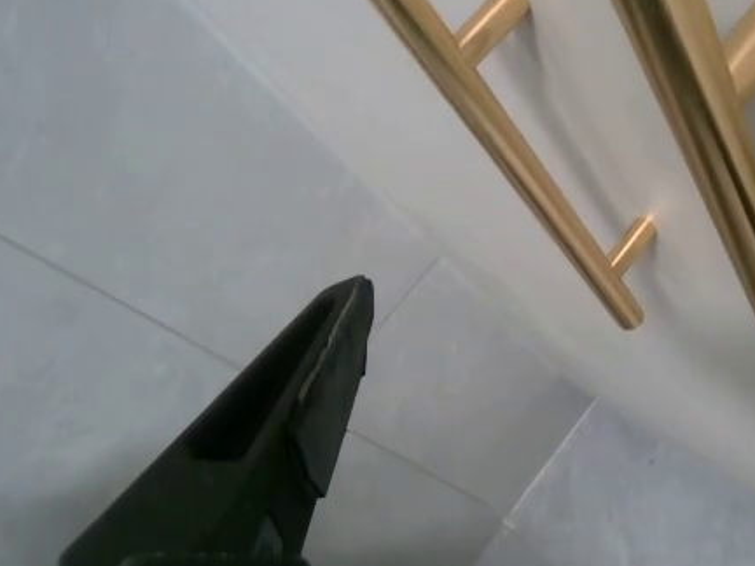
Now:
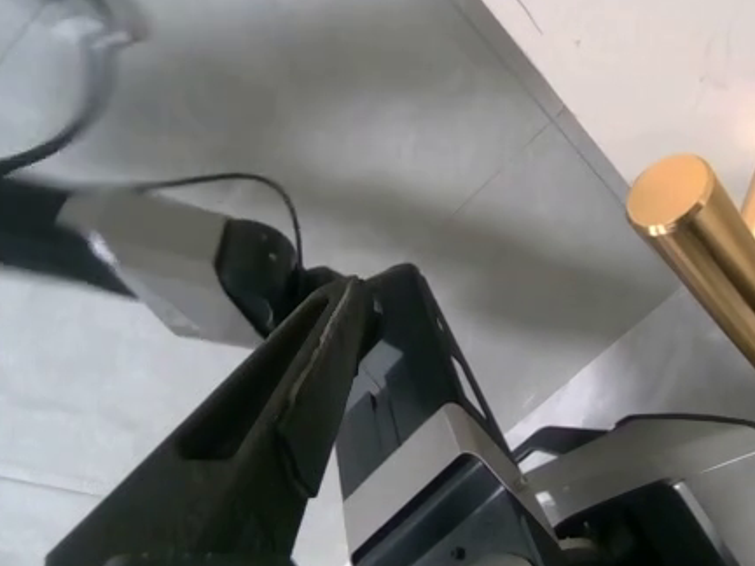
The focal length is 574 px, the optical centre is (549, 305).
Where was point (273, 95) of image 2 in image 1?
out of view
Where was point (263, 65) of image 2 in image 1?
out of view
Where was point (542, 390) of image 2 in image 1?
out of view
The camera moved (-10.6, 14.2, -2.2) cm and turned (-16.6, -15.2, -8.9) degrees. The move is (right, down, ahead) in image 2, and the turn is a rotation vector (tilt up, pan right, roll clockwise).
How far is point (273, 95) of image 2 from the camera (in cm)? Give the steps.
In image 1: out of view, so can't triangulate
Depth by eye ~ 55.7 cm
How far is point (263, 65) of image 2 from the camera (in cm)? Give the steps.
In image 1: out of view, so can't triangulate
Depth by eye ~ 53.9 cm
